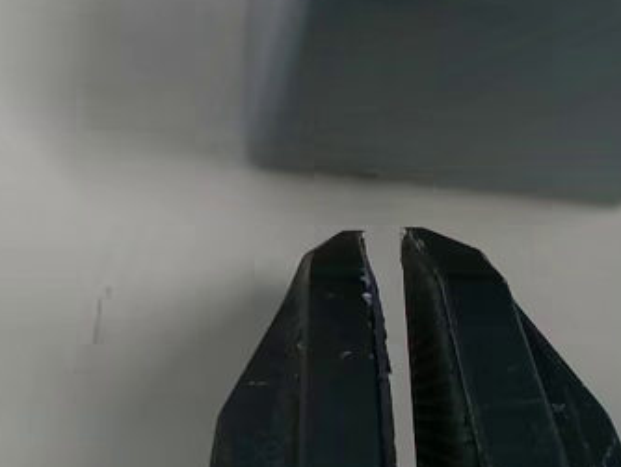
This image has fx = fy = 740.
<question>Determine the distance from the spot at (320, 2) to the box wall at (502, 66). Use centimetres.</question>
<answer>roughly 2.9 cm</answer>
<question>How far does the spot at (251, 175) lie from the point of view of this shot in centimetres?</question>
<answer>roughly 13.0 cm</answer>
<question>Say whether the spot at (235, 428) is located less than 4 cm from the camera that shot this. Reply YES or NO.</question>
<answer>NO</answer>
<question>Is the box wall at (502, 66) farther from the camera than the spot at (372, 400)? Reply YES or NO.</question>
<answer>YES</answer>
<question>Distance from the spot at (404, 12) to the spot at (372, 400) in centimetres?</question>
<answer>roughly 5.3 cm</answer>
